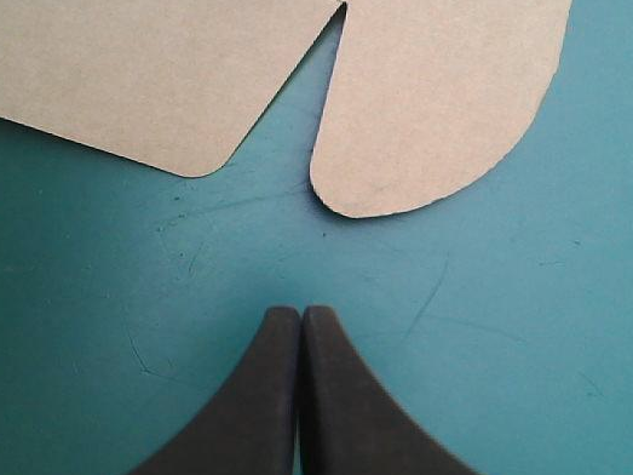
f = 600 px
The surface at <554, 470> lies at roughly 26.5 centimetres from the camera.
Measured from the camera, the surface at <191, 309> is 25.6 centimetres away.
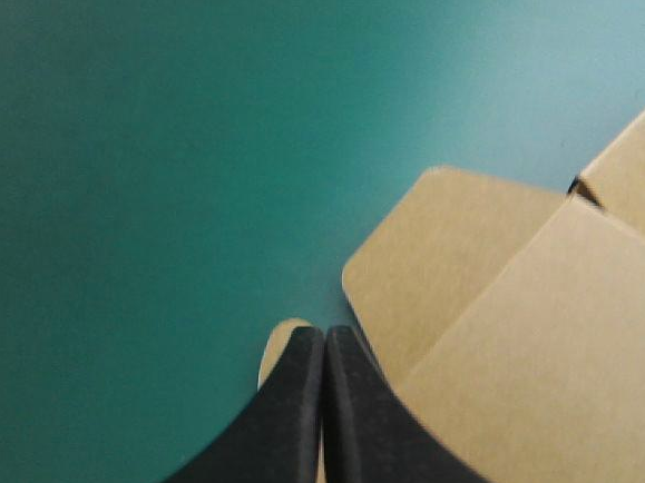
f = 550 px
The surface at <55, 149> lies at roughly 54.9 centimetres from the camera.
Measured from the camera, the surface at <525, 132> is 49.8 centimetres away.
